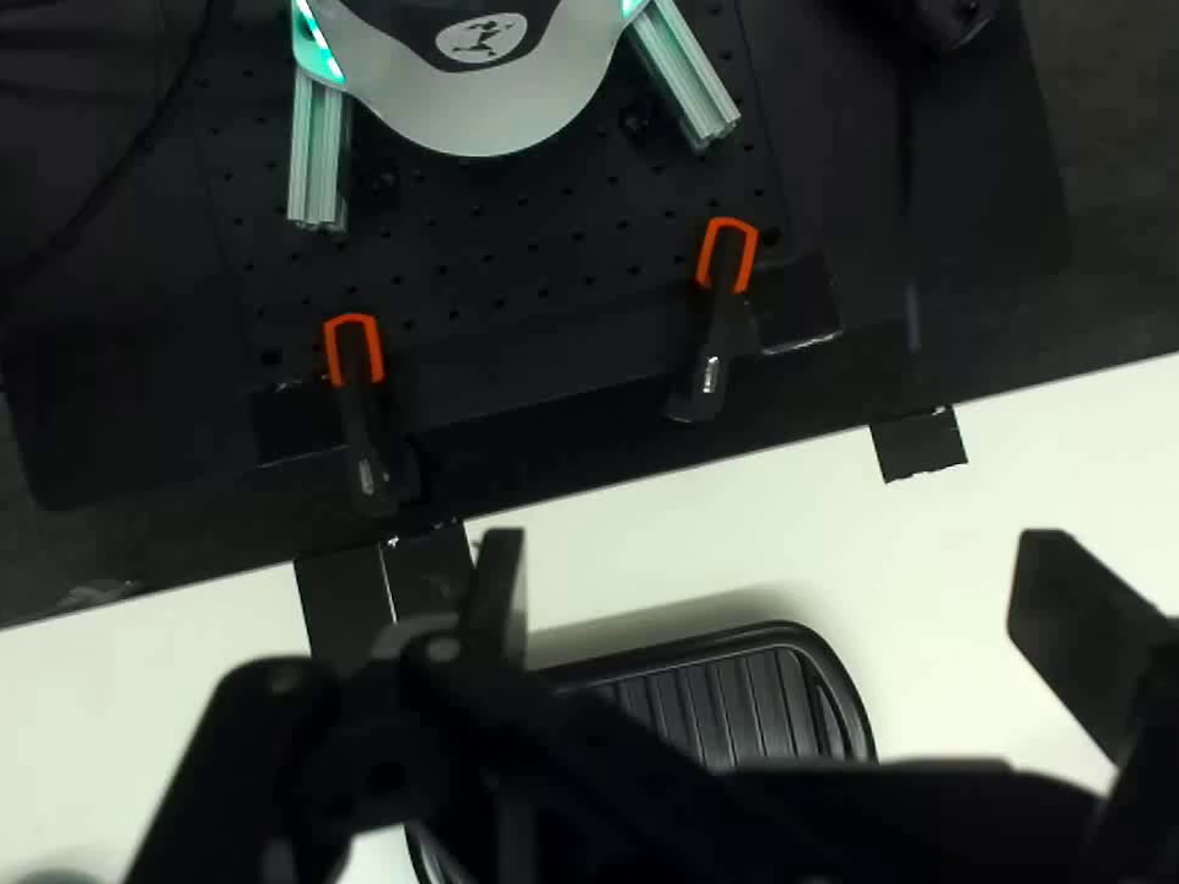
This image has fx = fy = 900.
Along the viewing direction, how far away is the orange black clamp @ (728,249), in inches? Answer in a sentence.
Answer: The distance from the camera to the orange black clamp @ (728,249) is 19.2 inches.
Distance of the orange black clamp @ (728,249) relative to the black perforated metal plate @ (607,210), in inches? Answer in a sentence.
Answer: Going straight from the black perforated metal plate @ (607,210) to the orange black clamp @ (728,249) covers 2.8 inches.
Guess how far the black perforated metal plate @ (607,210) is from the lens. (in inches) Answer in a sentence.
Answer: The depth of the black perforated metal plate @ (607,210) is 19.7 inches.
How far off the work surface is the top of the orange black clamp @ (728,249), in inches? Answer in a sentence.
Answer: Measured up from the work surface, the highest point of the orange black clamp @ (728,249) is at 1.4 inches.
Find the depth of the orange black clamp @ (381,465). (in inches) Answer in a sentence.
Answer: Measured from the camera, the orange black clamp @ (381,465) is 18.5 inches away.
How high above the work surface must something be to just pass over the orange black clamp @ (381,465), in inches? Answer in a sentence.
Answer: Measured up from the work surface, the highest point of the orange black clamp @ (381,465) is at 2.0 inches.
